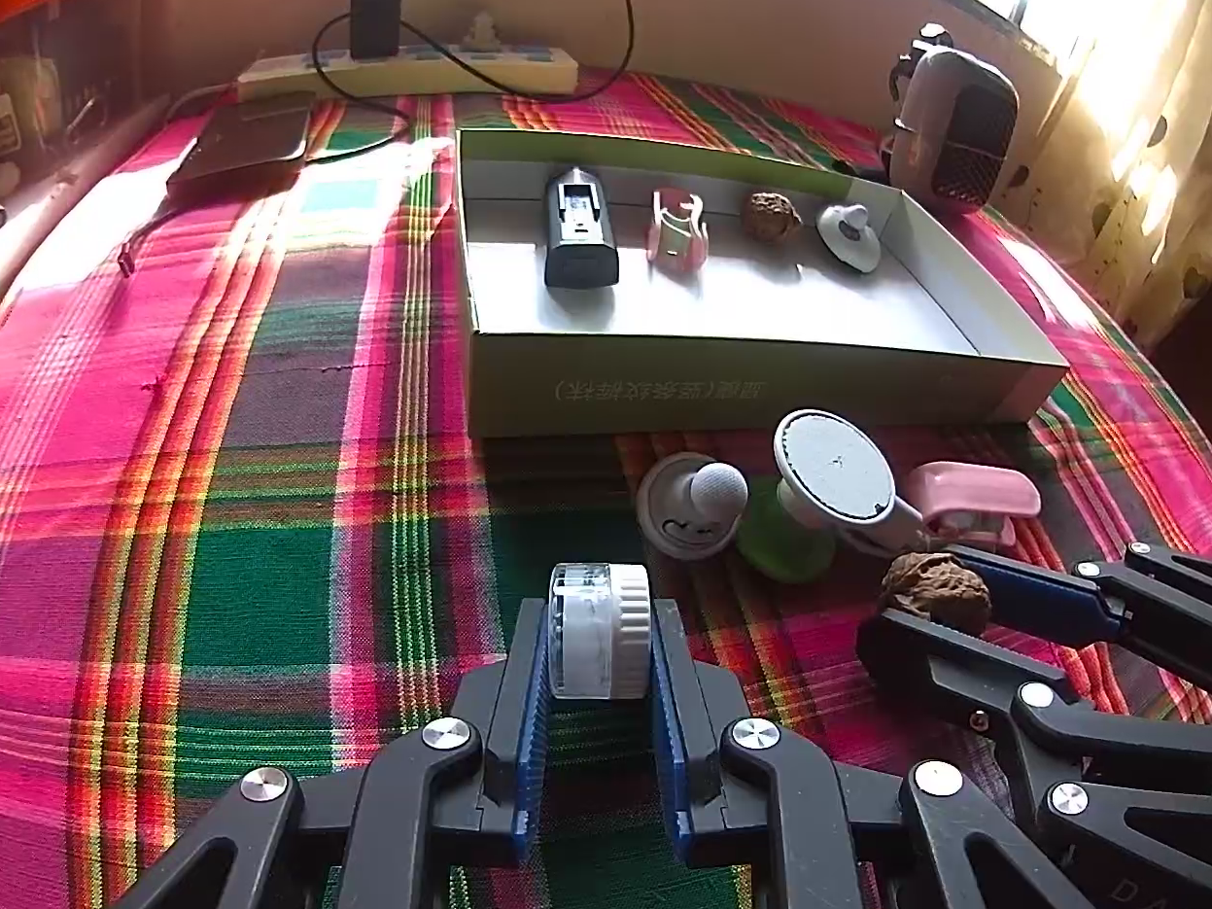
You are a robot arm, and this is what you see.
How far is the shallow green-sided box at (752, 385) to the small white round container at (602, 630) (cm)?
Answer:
9.0 cm
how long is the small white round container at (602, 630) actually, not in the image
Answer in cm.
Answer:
2.7 cm
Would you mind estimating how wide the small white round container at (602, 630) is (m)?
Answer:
0.018 m
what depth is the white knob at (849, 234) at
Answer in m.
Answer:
0.260 m
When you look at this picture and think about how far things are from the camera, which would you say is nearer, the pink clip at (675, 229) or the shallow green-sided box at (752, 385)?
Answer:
The shallow green-sided box
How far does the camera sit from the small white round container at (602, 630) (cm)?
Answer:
10.5 cm
